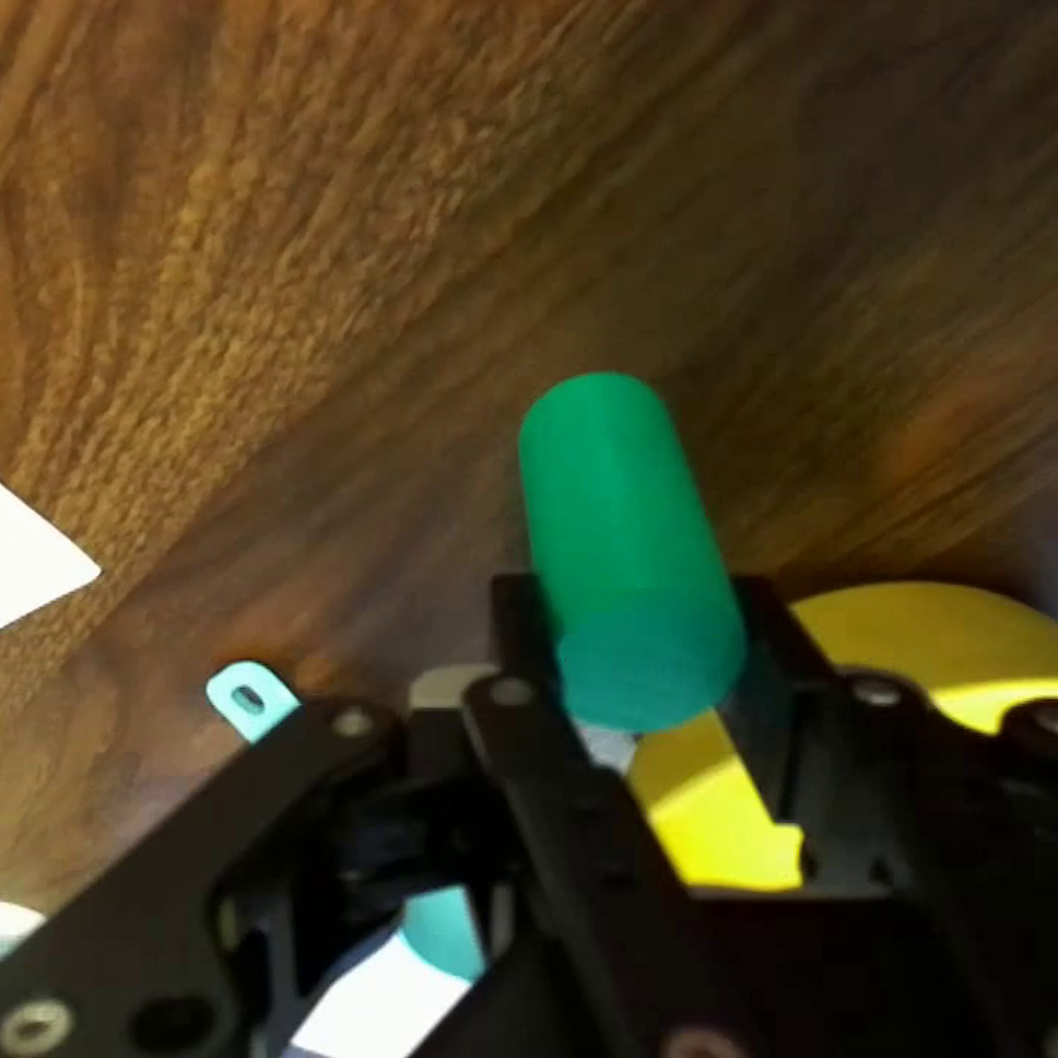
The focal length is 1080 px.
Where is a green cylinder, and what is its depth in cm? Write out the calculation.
Pixel: (629, 560)
Endpoints: (536, 572), (711, 531)
Size in pixels = √((711 - 536)² + (572 - 531)²) = 180 px
Physical size ≈ 2.7 cm
Distance from the camera = focal length × physical size / size in pixels = 1080 × 2.7 / 180 = 16.2 cm
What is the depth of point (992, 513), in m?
0.268
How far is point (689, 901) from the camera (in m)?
0.086
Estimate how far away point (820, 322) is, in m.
0.234
